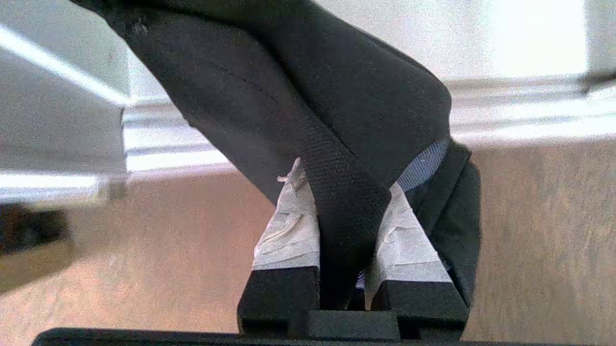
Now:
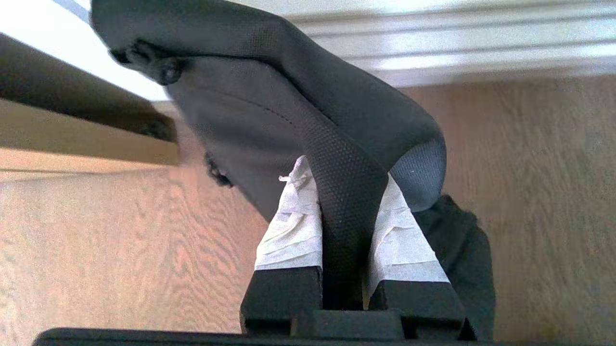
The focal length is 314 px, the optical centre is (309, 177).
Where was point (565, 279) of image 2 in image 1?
out of view
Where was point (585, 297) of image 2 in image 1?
out of view
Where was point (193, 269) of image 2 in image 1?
out of view
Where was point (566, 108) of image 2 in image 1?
[490, 188]
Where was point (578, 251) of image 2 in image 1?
[505, 328]
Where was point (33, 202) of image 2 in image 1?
out of view
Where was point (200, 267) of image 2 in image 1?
out of view
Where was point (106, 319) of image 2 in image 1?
out of view
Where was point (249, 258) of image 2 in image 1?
out of view
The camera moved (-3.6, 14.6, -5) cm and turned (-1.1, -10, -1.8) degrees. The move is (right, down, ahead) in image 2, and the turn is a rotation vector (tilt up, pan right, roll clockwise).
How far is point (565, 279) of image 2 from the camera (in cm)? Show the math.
Same point in image 1: out of view, so can't triangulate
Estimated depth: about 54.9 cm
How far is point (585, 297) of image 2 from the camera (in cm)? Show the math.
Same point in image 1: out of view, so can't triangulate
Estimated depth: about 54.7 cm
